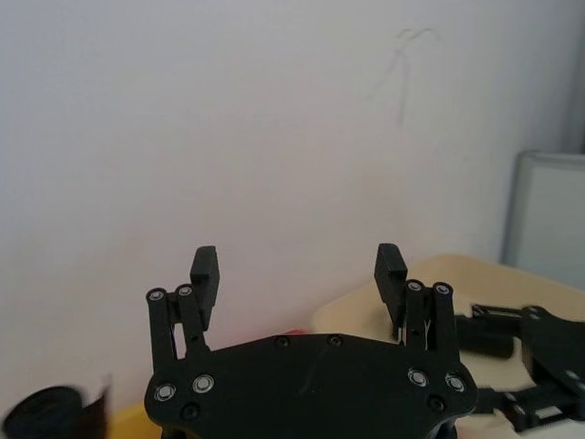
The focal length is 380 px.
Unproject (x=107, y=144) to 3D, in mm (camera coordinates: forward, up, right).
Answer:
(354, 71, -174)

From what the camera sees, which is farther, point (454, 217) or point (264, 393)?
point (454, 217)

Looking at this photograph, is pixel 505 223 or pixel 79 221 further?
pixel 505 223

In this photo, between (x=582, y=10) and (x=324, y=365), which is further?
(x=582, y=10)

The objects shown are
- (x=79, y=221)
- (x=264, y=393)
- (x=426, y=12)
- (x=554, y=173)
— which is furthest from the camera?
(x=554, y=173)

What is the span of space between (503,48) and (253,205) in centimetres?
61.9

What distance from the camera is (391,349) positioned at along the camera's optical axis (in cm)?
10.9

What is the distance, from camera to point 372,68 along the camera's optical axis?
52.5 cm

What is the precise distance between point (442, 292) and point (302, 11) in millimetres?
407

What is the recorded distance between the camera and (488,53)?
0.70 metres

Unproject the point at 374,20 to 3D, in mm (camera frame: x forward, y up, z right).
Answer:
(508, 271, 111)

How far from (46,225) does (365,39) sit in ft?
1.45

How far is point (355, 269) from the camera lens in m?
0.61

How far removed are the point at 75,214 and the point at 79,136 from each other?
73 millimetres

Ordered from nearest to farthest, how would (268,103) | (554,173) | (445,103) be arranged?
(268,103) < (445,103) < (554,173)

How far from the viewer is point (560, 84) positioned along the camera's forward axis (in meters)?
0.94

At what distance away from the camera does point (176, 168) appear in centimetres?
39.8

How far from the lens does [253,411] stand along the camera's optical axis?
9.3 centimetres

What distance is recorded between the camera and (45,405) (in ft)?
0.80

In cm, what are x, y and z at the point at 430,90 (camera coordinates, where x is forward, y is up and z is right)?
(61.3, 21.1, 22.6)

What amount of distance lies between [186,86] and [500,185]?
758 millimetres

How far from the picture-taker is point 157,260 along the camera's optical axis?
1.339 feet

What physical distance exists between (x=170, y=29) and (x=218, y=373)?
1.176 feet
